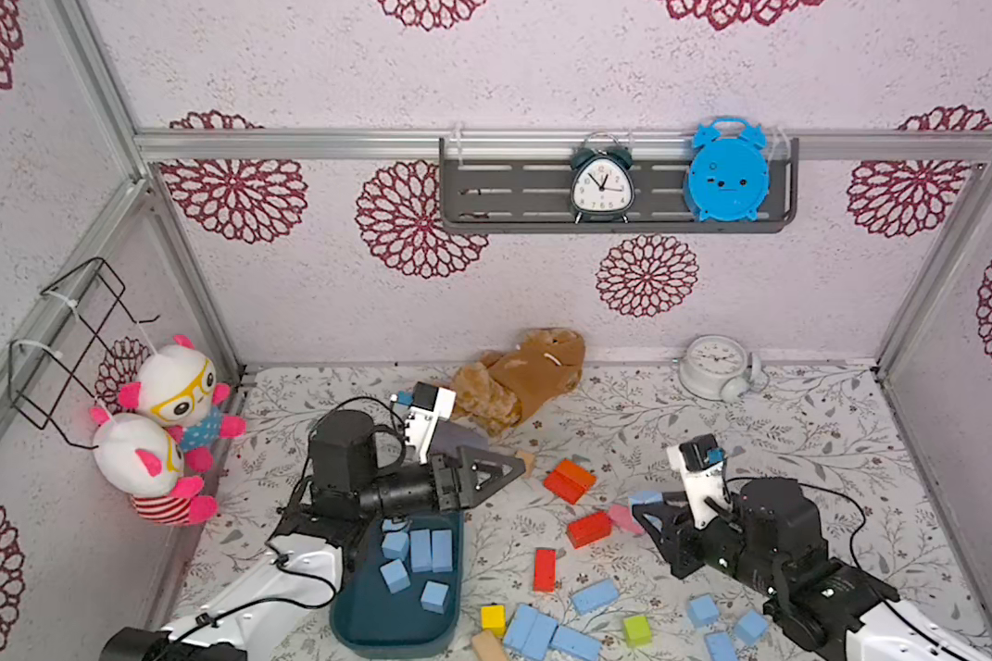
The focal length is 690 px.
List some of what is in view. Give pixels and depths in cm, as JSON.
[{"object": "dark green alarm clock", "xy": [603, 194], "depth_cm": 92.1}, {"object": "white plush with glasses", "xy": [177, 386], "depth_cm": 94.6}, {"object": "yellow cube near bin", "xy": [493, 617], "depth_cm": 91.8}, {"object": "black wire basket", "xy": [70, 328], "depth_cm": 80.0}, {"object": "white alarm clock", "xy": [716, 366], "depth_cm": 119.6}, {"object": "white plush striped shirt", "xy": [132, 455], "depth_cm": 84.2}]
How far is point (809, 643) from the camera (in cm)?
59.7
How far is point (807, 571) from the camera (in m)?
0.630
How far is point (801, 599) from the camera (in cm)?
60.7
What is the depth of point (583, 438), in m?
1.147
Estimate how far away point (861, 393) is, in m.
1.212
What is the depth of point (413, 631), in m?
0.924
